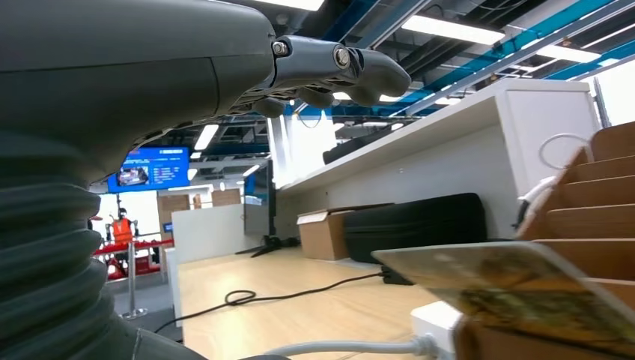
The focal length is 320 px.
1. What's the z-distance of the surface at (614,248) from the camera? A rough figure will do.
Approximately 5in.
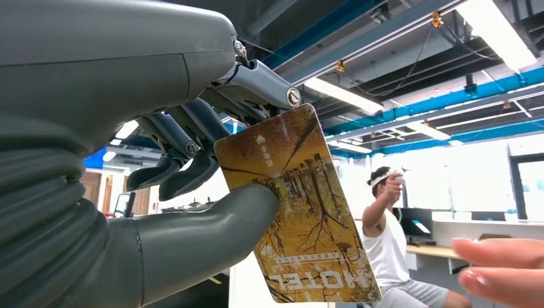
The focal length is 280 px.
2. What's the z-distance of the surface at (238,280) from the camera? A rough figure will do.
Approximately 16in.
